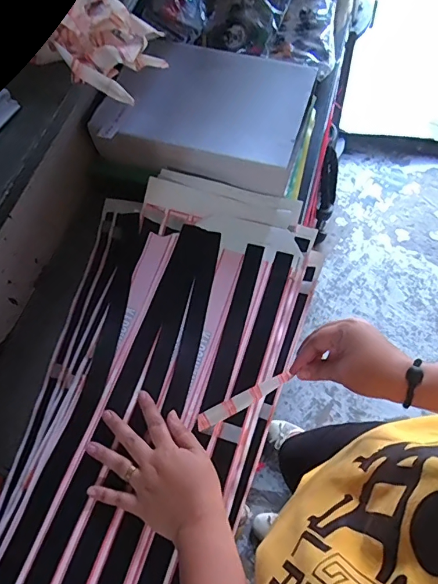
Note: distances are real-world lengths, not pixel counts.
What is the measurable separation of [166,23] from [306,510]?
2.385ft

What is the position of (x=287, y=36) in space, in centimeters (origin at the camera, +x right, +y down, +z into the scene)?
(11.5, -42.7, 72.5)

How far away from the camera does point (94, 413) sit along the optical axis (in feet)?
1.674

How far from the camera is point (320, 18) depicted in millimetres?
729

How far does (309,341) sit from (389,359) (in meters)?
0.079

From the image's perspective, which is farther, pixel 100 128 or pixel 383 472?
pixel 100 128

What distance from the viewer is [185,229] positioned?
24.29 inches

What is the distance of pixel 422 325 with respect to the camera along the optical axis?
1.372 m

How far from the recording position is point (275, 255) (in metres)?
0.598

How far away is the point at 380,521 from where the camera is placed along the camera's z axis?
10.64 inches

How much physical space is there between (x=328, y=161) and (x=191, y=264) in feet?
2.803

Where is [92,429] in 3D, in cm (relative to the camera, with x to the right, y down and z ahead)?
(-14.7, 16.0, 50.3)

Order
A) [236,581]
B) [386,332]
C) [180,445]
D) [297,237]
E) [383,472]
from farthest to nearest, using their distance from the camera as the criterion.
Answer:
1. [386,332]
2. [297,237]
3. [180,445]
4. [236,581]
5. [383,472]

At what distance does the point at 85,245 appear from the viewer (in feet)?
2.097

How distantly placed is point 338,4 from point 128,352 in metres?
0.725

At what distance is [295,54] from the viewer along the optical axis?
2.310 ft

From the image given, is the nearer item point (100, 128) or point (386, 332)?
point (100, 128)

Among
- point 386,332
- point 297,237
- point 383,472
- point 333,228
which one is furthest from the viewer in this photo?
point 333,228

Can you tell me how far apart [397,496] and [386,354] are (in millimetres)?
171

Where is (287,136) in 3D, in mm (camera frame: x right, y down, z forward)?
(97, -221, 616)

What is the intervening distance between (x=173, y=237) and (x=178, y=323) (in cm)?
12.8

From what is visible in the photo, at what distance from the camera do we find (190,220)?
62.4 cm
